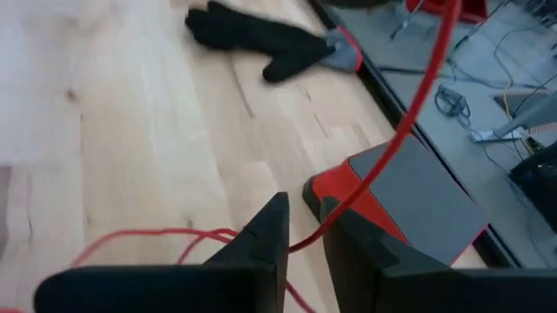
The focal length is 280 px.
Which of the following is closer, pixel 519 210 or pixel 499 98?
pixel 519 210

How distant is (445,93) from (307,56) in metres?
2.424

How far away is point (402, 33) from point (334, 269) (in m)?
3.217

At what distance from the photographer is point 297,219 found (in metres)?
0.219

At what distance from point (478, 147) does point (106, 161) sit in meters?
2.399

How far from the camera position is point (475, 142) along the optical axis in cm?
205.1

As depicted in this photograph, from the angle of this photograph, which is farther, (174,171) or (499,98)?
(499,98)

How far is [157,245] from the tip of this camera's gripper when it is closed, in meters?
0.111

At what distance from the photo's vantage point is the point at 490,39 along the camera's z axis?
378.7 cm

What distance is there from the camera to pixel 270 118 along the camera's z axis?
0.274 meters

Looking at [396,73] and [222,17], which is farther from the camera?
[396,73]

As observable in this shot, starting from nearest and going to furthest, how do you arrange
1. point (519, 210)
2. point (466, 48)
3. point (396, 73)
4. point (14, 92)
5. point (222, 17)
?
1. point (14, 92)
2. point (222, 17)
3. point (519, 210)
4. point (396, 73)
5. point (466, 48)

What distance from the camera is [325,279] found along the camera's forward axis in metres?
0.199

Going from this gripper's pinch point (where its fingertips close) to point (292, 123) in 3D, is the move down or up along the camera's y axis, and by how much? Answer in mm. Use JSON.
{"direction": "up", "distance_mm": 52}

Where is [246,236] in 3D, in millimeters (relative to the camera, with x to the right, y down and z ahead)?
(-8, 20, 70)

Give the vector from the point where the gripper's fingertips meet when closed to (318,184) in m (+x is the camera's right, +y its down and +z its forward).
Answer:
(0.020, 0.003, 0.112)

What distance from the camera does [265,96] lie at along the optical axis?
28.9cm

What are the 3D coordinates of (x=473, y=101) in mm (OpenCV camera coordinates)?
(1702, -499, 2460)

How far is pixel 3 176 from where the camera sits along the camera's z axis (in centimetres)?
16.3

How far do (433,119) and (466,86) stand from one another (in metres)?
0.945

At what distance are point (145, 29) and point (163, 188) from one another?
0.184 m

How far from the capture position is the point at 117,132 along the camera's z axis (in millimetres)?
205

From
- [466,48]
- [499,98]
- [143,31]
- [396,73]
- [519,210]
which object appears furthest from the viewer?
[466,48]

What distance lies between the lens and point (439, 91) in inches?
90.98

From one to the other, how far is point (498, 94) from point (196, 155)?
3481mm

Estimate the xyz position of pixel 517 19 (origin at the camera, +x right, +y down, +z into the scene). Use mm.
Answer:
(4213, -2456, 4955)

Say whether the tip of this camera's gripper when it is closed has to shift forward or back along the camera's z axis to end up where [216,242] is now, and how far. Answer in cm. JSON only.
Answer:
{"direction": "forward", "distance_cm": 7.7}
